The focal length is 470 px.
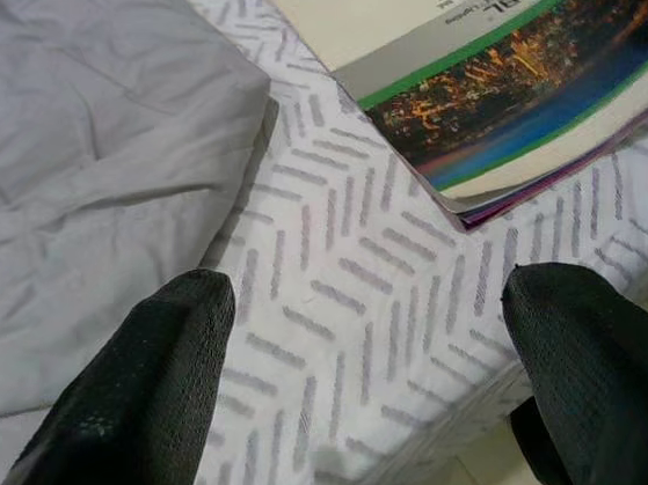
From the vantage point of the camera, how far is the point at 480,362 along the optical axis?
0.229 meters

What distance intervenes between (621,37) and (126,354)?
1.106 ft

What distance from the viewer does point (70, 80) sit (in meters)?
0.295

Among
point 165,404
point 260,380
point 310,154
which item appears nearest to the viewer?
point 165,404

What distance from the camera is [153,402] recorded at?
6.2 centimetres

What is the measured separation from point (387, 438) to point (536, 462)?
51.5cm

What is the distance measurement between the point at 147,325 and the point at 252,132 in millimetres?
218

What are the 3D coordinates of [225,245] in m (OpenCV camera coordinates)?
(-0.051, 0.002, 0.246)

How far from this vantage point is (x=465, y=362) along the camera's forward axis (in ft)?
0.749

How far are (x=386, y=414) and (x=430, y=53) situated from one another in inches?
8.58

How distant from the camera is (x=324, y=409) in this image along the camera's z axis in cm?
21.8

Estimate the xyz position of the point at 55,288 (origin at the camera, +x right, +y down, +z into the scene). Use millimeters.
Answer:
(-118, 20, 207)

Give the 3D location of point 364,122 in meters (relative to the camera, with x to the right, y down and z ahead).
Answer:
(0.024, -0.071, 0.275)

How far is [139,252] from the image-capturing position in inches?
8.89

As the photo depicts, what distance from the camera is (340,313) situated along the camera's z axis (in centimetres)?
23.1

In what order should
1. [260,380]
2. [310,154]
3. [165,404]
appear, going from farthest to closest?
[310,154], [260,380], [165,404]

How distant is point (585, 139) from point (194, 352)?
0.256 meters

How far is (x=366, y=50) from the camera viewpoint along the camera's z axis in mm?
301

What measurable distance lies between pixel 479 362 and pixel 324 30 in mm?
234

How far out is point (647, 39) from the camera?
0.921 feet

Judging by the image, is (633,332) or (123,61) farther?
(123,61)

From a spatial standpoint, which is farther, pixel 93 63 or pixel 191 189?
pixel 93 63
